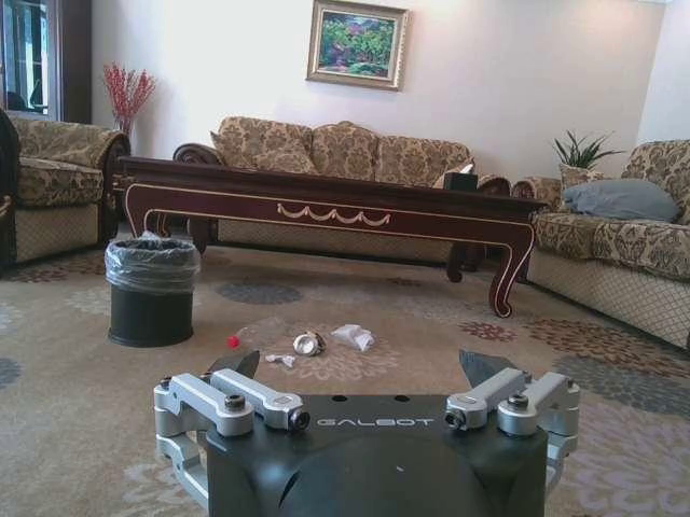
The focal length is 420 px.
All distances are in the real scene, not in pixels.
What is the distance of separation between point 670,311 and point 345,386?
4.302 feet

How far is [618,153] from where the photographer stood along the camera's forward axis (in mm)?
3761

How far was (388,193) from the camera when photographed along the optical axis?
1.68 metres

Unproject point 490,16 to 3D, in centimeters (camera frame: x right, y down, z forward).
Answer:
(127.4, -208.1, 355.2)

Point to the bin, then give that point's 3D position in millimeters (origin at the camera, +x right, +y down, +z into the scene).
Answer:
(152, 292), at (-490, 81, 1103)

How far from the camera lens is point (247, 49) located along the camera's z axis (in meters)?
3.54

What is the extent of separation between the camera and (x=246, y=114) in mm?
3640

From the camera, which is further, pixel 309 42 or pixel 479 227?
pixel 309 42

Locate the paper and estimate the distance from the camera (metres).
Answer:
(353,337), 1.285 metres

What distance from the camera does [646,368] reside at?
4.418 ft

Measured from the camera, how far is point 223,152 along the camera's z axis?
2910 mm

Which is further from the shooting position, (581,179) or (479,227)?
(581,179)

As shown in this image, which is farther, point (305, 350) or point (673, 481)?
point (305, 350)

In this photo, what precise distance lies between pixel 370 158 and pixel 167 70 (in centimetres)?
188.3

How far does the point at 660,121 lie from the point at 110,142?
4159 millimetres

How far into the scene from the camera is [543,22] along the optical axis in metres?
3.57

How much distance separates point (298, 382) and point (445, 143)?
2.89 meters

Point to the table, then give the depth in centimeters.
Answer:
(325,194), 169.1 centimeters

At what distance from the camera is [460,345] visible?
1398mm

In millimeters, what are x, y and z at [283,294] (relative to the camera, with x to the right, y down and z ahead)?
(-243, 142, 1810)
